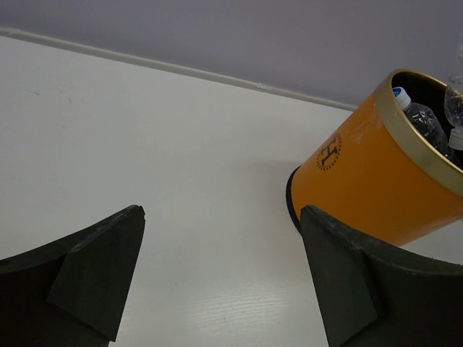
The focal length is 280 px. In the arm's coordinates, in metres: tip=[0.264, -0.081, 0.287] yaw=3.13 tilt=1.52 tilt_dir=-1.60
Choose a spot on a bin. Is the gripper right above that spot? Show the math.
Bin: at (362, 180)
Going straight down, the gripper lands at: (156, 311)
Gap right in the picture ≈ 0.237 m
Gap up in the picture ≈ 0.153 m
Picture right, in the arm's axes = (cos(yaw), sin(yaw)) = (cos(3.13), sin(3.13)) = (-1.000, 0.012)
Picture up, in the arm's axes = (-sin(yaw), cos(yaw)) = (-0.012, -1.000)
Move = gap right × picture right + gap up × picture up = 0.237 × (-1.000, 0.012) + 0.153 × (-0.012, -1.000) = (-0.239, -0.150) m
Goal = tip + move = (0.264, -0.081) + (-0.239, -0.150) = (0.025, -0.231) m
Distance to move = √((-0.239)² + (-0.150)²) = 0.282 m
Lined up (within 0.02 m)? 0.282 ≥ 0.02, so no
